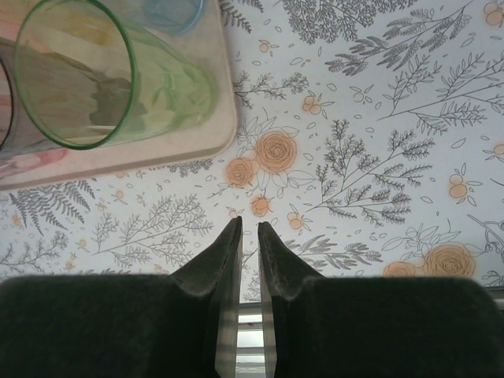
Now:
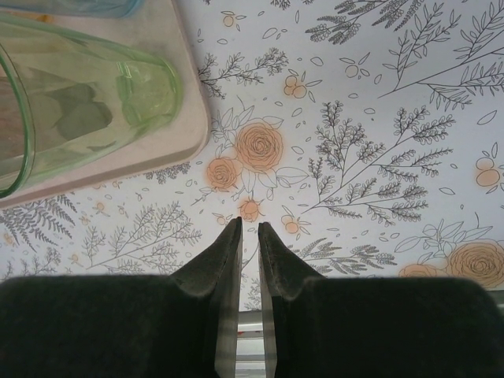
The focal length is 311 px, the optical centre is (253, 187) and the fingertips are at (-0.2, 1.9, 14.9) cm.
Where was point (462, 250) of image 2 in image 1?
[436, 250]
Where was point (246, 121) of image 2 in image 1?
[268, 129]
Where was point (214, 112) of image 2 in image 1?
[241, 119]
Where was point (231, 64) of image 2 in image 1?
[262, 81]
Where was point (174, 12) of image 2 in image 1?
[222, 35]
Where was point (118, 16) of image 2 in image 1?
[172, 32]
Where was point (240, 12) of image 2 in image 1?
[274, 43]
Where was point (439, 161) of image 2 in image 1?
[422, 175]
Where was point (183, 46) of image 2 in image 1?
[225, 61]
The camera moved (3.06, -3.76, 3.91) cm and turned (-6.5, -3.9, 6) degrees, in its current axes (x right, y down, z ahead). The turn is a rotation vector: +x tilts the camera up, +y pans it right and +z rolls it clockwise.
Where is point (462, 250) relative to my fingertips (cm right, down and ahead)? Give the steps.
Match in image 1: (436, 250)
Lens distortion: small
With the camera's turn undone = (436, 250) rotated by (6.5, 3.9, -6) degrees = (467, 195)
Parallax in y = 195 - 250 = -55 px
Pixels from centre = 195 - 187 = 8 px
Depth = (focal length × move down - pixels from centre × move ahead) / parallax = (311 × (-3.76) - 8 × 3.91) / (-55) = (-1169.36 - 31.28) / (-55) = -1200.64 / (-55) = 21.8 cm
Right of the camera ≈ 14.9 cm
Down from the camera ≈ 4.4 cm
From the fingertips = (right, down, depth) - fingertips = (14.9, 4.4, 21.8) - (-0.2, 1.9, 14.9) = (15.1, 2.5, 6.9) cm
If I closed now, would that point be between the fingertips? no
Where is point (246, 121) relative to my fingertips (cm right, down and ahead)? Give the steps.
Match in image 1: (268, 129)
Lens distortion: small
With the camera's turn undone = (268, 129) rotated by (6.5, 3.9, -6) degrees = (282, 89)
Parallax in x = 282 - 246 = 36 px
Pixels from centre = 282 - 253 = 29 px
Depth = (focal length × move right - pixels from centre × move ahead) / parallax = (311 × 3.06 - 29 × 3.91) / 36 = (951.66 - 113.39) / 36 = 838.27 / 36 = 23.3 cm
Right of the camera = (x - centre x) × depth / focal length = (246 - 253) × 23.3 / 311 = -0.5 cm
Down from the camera = (y - centre y) × depth / focal length = (121 - 187) × 23.3 / 311 = -4.9 cm
From the fingertips = (right, down, depth) - fingertips = (-0.5, -4.9, 23.3) - (-0.2, 1.9, 14.9) = (-0.3, -6.8, 8.4) cm
If I closed now, would that point be between the fingertips? no
